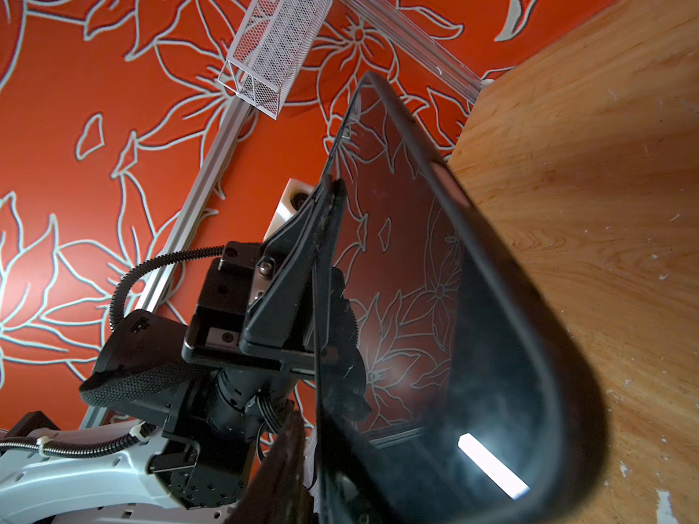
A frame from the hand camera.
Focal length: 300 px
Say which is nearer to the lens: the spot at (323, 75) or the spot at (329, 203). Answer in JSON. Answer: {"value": "spot at (329, 203)"}
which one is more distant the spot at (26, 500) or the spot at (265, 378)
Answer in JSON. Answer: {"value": "spot at (26, 500)"}
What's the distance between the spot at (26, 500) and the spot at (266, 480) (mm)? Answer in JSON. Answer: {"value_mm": 345}
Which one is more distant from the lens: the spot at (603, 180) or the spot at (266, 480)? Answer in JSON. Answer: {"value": "spot at (603, 180)"}
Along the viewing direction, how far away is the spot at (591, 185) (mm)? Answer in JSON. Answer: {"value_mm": 303}
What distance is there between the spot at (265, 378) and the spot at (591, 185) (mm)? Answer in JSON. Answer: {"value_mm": 354}
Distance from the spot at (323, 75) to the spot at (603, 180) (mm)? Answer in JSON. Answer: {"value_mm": 529}
